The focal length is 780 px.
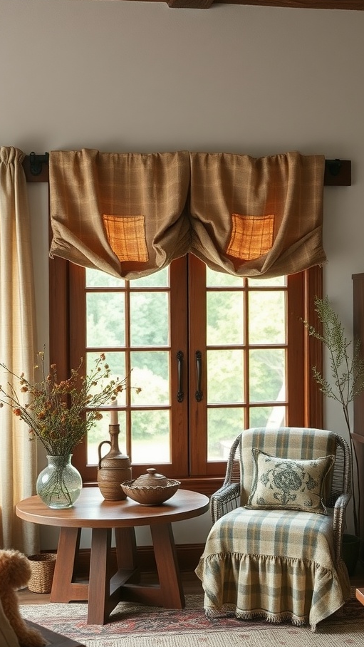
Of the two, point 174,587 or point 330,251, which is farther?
point 330,251

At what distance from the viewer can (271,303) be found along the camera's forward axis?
189 inches

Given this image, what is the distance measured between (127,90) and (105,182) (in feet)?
1.88

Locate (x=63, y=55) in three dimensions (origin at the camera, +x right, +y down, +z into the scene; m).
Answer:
(-0.69, -1.56, 4.54)

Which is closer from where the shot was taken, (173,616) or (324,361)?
(173,616)

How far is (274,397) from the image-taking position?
4806 millimetres

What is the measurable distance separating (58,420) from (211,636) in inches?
49.6

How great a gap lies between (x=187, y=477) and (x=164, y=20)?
2.73 metres

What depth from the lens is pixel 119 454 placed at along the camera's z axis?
406cm

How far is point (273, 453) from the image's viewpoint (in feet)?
14.1

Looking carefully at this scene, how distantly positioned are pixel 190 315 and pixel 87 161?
1.08m

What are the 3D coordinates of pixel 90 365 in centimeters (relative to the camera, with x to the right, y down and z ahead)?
(-55, 25, 464)

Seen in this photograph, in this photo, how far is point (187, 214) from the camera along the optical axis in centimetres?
459

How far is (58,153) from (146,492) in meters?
1.98

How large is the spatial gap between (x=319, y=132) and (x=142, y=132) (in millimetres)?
1088

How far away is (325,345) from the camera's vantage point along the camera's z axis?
4765 mm

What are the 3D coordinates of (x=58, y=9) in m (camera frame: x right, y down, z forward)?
(-0.72, -1.83, 4.53)

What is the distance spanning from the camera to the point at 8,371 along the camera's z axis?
4.28m

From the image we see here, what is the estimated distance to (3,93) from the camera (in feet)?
14.8

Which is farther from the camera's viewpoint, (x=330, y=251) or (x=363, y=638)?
(x=330, y=251)

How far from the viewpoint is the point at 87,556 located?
454 centimetres
